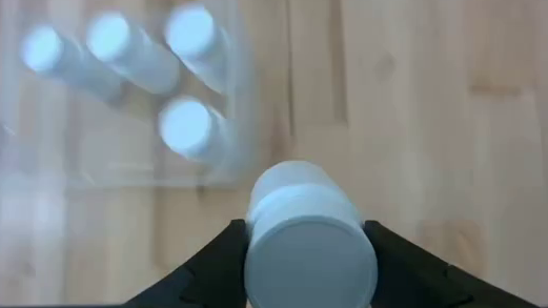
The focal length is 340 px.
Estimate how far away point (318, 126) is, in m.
0.277
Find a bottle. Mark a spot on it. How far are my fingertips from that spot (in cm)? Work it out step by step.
Where the fingertips would meet: at (305, 236), depth ≈ 11.0 cm
Bottle: at (120, 43), depth ≈ 24.1 cm
Forward = object depth - fingertip depth = 24.1 - 11.0 = 13.1 cm
Right of the fingertips ≈ -12.0 cm
Down from the fingertips ≈ -11.4 cm
Total distance = √(forward² + right² + down²) = √(13.1² + (-12.0)² + (-11.4)²) = 21.1 cm
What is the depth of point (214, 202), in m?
0.290
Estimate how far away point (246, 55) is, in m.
0.303
